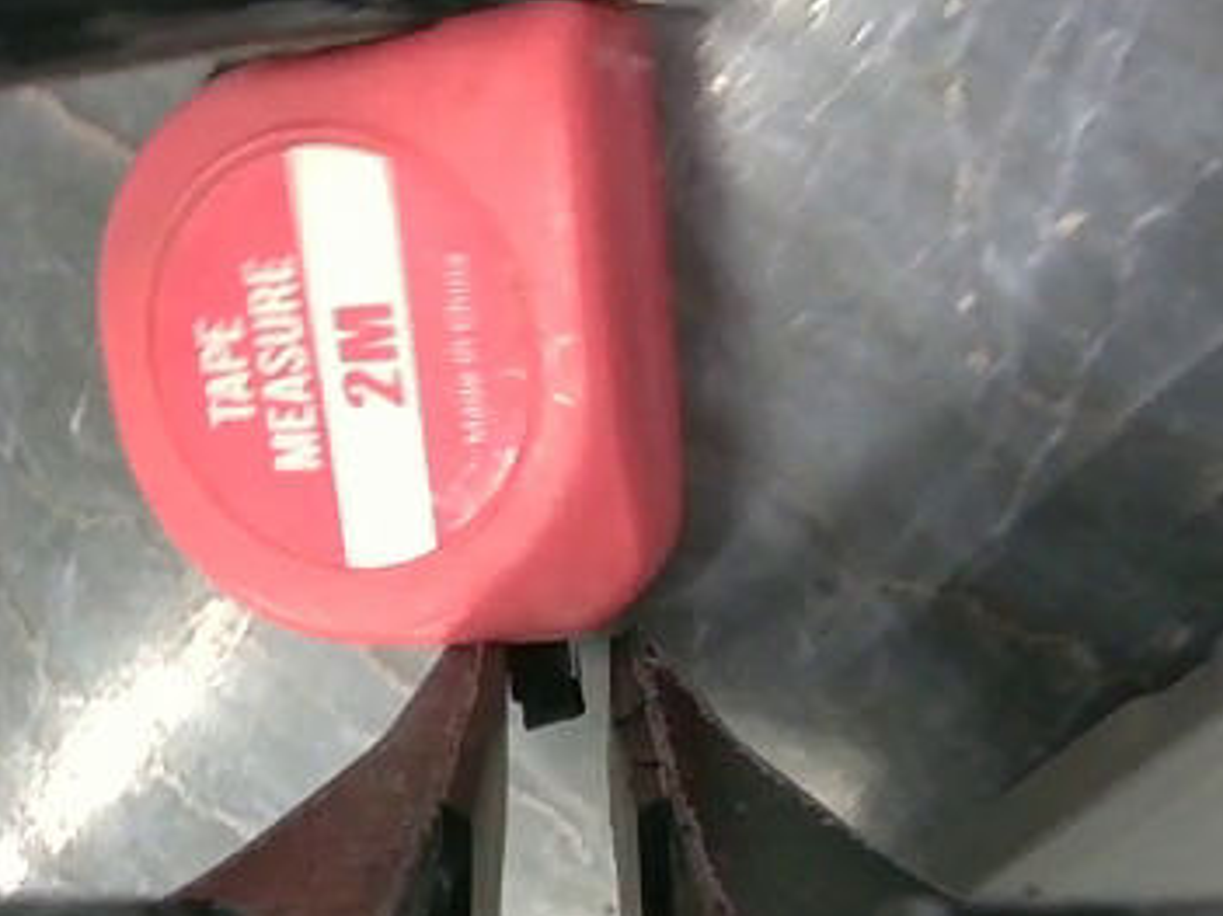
Input: Give me the depth of the tape measure at (391, 332). A rough figure will do.
Output: roughly 128 mm
Input: Grasp planning: width of the tape measure at (391, 332)? A rough figure will do.
Output: roughly 58 mm
